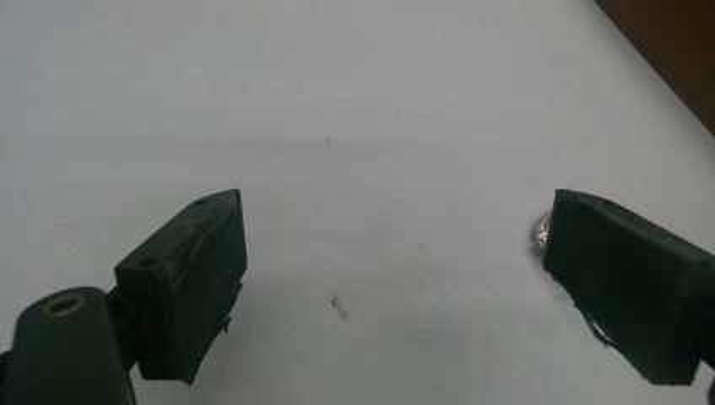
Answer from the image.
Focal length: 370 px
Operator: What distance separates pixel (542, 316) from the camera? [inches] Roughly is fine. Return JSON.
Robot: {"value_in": 5}
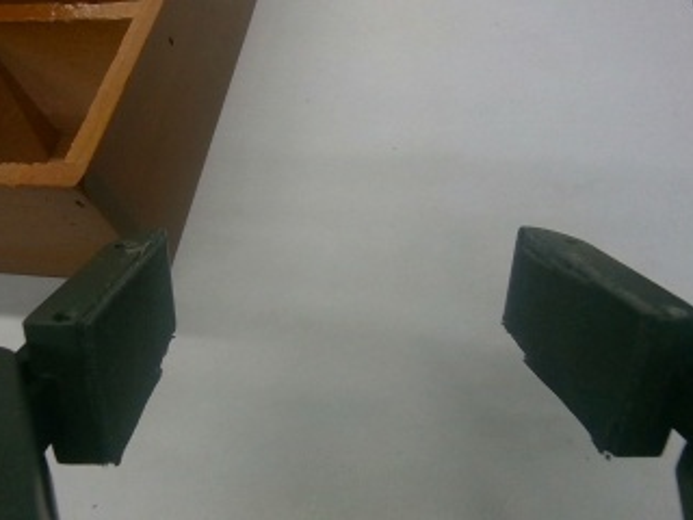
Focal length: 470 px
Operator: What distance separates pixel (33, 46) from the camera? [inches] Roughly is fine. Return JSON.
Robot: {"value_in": 5}
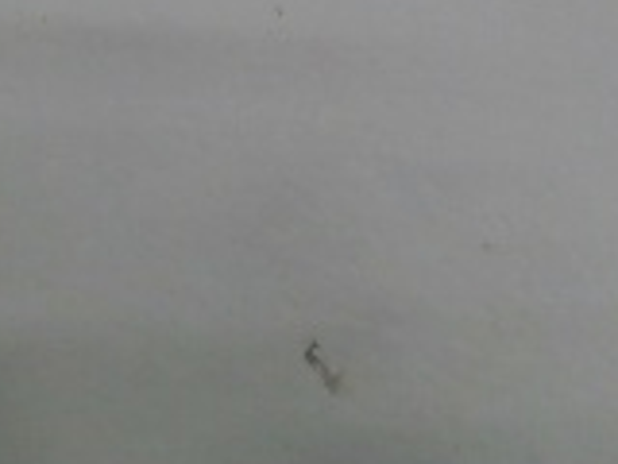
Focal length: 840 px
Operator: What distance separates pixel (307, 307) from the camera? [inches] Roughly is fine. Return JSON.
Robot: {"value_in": 5}
